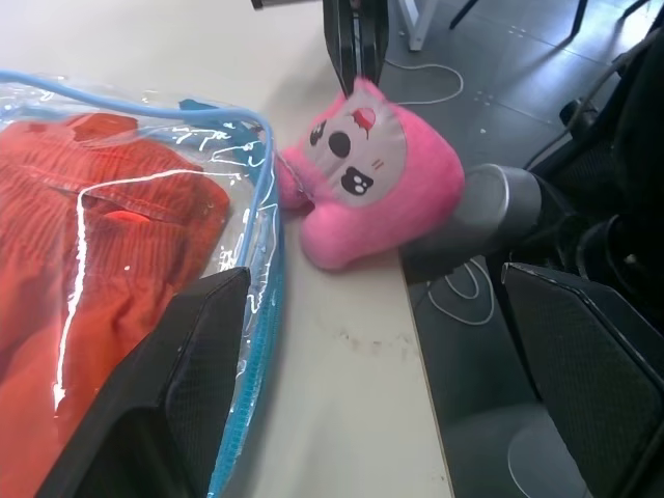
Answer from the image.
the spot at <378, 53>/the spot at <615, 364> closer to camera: the spot at <615, 364>
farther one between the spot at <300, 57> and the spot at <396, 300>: the spot at <300, 57>
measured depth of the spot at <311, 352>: 20.8 centimetres
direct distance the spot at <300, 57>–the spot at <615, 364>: 30.7 centimetres
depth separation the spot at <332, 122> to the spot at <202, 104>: 5.5 centimetres
